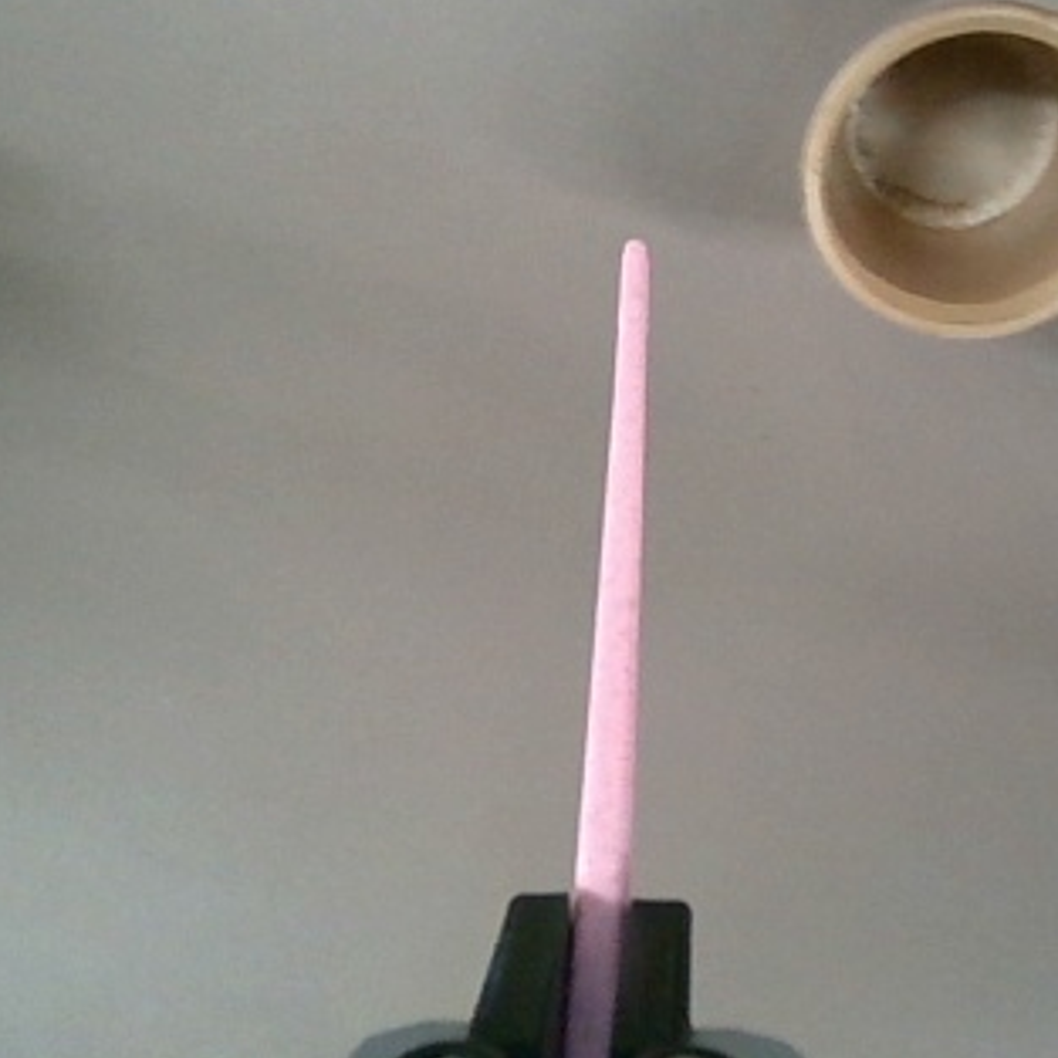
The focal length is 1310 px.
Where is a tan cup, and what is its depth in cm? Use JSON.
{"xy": [978, 150], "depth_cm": 42.9}
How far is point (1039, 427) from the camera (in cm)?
47.0
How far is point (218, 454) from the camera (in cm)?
51.3
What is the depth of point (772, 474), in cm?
48.9
